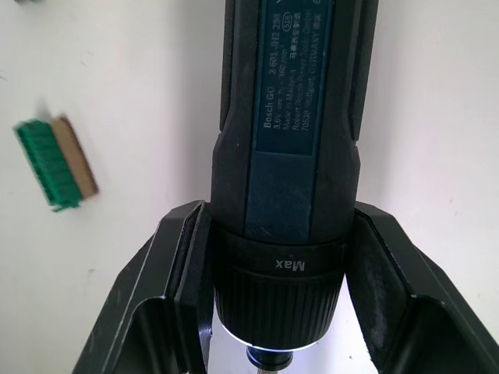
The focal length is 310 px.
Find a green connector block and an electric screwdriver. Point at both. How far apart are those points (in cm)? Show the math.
Green connector block: at (35, 134), depth ~ 15.6 cm
Electric screwdriver: at (297, 54), depth ~ 6.4 cm
Offset in the image plane ~ 12.1 cm
Depth offset = 15.6 - 6.4 = 9.2 cm
Straight-line distance = sqrt(offset in the image plane**2 + depth offset**2) = sqrt(12.1**2 + 9.2**2) = 15.2 cm
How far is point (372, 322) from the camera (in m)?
0.07
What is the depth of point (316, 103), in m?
0.07
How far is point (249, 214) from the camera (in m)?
0.07
